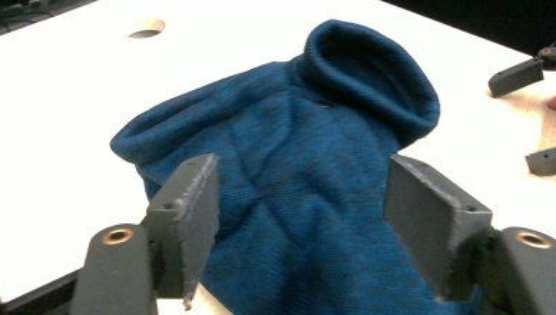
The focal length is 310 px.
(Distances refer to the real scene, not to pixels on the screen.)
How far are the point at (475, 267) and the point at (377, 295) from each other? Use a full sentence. distance from the point at (475, 267) to the point at (377, 295) is roughly 6cm
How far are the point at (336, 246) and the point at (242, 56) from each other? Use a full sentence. distance from the point at (336, 246) to the point at (242, 56) is roughly 24cm
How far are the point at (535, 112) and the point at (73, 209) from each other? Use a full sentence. distance from the point at (535, 112) to the point at (73, 209) is roughly 39cm
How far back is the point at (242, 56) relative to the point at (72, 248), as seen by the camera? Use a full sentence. The difference in camera distance, the point at (242, 56) minus the point at (72, 248), is 13cm.
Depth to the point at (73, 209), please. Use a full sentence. The range from the camera to the point at (73, 209) is 20cm.
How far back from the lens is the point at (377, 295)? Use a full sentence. From where the picture was taken, the point at (377, 295) is about 12cm away.
